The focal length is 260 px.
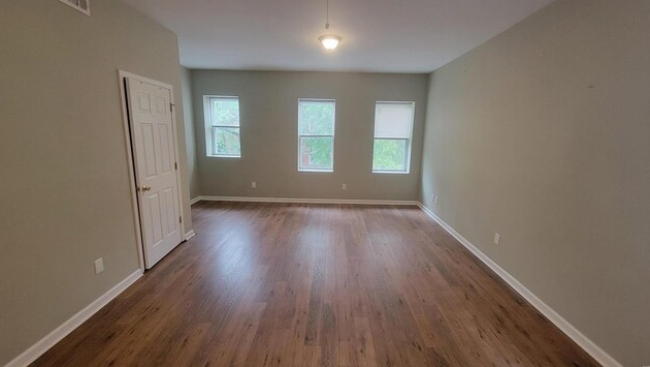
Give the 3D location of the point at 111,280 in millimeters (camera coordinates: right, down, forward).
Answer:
(-1914, 872, 2292)

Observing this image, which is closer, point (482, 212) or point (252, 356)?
point (252, 356)

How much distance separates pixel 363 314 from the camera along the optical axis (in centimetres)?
212

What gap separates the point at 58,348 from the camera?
175 cm

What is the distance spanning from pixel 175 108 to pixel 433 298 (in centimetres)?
361

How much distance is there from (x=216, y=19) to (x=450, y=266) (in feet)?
12.2

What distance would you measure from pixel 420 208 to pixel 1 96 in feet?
18.0

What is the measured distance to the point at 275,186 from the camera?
5.52 metres

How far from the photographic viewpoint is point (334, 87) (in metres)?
5.10

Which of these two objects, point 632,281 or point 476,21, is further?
point 476,21

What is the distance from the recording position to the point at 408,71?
490 centimetres

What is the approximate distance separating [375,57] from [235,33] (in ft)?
6.70

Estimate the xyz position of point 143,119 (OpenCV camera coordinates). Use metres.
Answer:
(-1.86, -0.66, 2.62)

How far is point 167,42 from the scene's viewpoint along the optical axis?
2.99 meters

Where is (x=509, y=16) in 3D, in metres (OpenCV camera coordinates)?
(1.76, -1.59, 2.43)

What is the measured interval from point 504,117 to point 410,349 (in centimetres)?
252

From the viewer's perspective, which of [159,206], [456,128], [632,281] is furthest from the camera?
[456,128]

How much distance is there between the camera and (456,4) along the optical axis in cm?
226

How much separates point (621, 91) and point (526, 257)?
151 centimetres

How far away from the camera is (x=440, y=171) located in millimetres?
4437

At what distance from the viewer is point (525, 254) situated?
2429 mm

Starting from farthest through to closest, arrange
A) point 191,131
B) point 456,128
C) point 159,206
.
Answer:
1. point 191,131
2. point 456,128
3. point 159,206

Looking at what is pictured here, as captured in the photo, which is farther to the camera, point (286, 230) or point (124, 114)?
point (286, 230)
